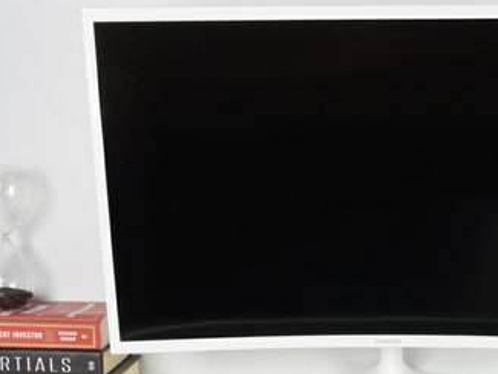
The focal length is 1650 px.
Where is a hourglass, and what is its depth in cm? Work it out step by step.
Location: (6, 219)
Edges: (5, 167), (6, 310)
Size in the image = sqrt((6 - 5)^2 + (310 - 167)^2) = 143 px
True size ≈ 18.2 cm
Depth = focal length * true size / size in the image = 1650 * 18.2 / 143 = 210.0 cm
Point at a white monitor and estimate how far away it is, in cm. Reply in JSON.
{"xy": [388, 184], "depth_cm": 196.8}
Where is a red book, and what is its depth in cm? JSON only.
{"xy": [31, 327], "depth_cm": 203.1}
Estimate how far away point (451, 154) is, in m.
1.955
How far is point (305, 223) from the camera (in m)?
1.981
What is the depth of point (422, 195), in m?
1.970
